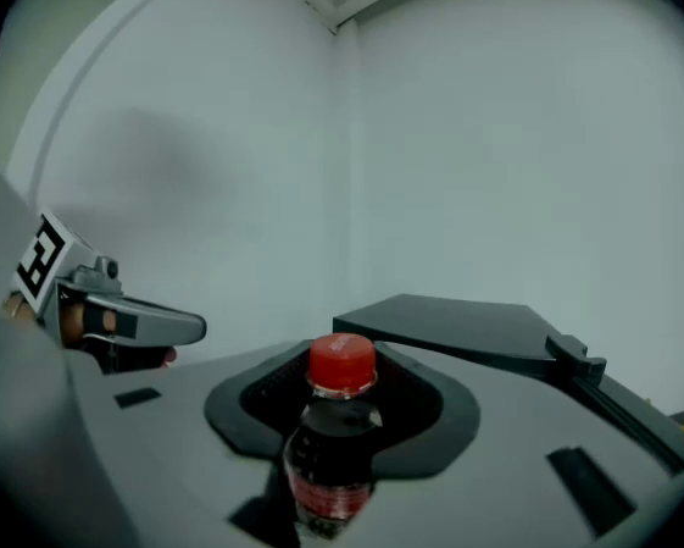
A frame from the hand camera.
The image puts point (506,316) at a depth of thirty centimetres.
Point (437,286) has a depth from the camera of fifty-three centimetres.
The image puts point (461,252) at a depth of forty-eight centimetres.
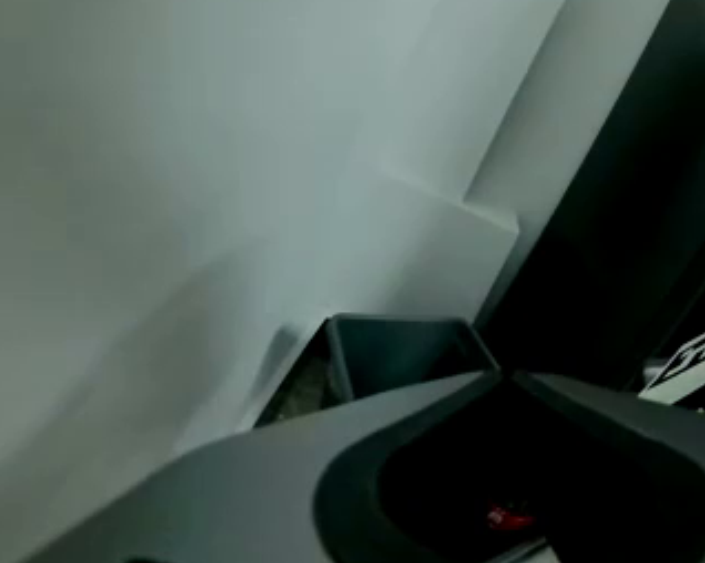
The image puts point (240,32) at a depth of fifteen centimetres.
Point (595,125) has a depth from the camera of forty-one centimetres.
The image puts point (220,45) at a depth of fourteen centimetres.
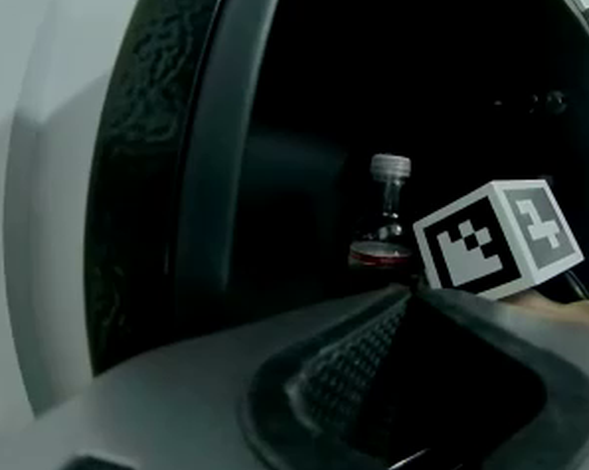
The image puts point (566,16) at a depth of fourteen centimetres.
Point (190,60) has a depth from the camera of seven centimetres.
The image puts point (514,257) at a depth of thirteen centimetres.
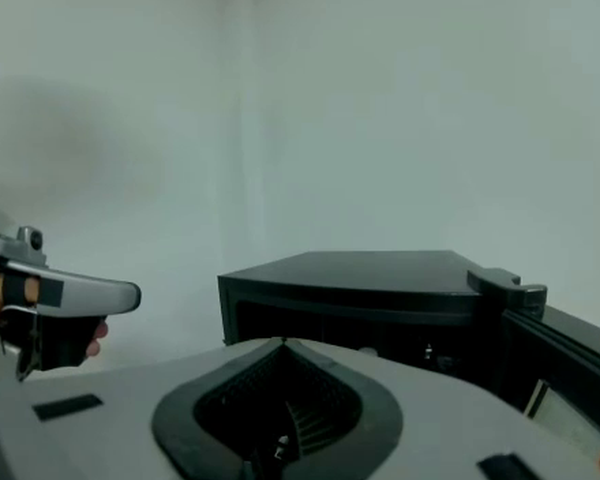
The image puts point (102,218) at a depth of thirty-eight centimetres.
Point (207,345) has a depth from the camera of sixty-four centimetres.
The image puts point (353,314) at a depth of twenty-one centimetres.
